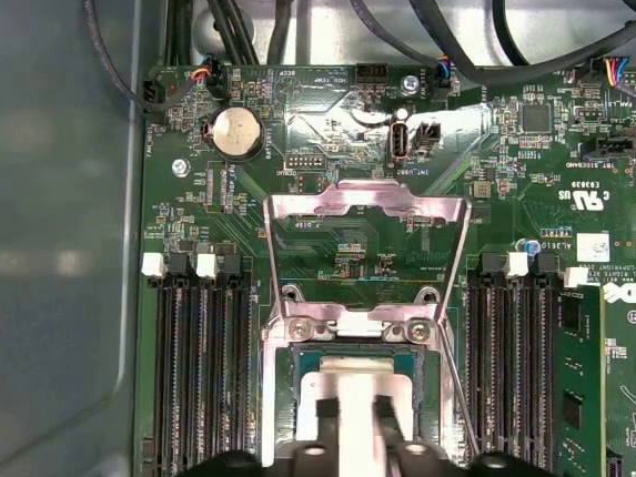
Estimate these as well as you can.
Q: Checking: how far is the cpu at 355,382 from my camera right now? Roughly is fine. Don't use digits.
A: One hundred sixty-six millimetres.
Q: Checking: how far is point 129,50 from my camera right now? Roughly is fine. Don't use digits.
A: One hundred seventy-seven millimetres.
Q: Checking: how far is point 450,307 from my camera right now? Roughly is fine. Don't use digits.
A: One hundred seventy-five millimetres.
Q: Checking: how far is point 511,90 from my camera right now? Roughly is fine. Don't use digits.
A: One hundred seventy-nine millimetres.
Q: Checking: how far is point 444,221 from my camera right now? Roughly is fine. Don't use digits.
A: One hundred seventy-seven millimetres.
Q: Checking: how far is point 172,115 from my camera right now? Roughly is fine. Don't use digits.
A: One hundred eighty-six millimetres.
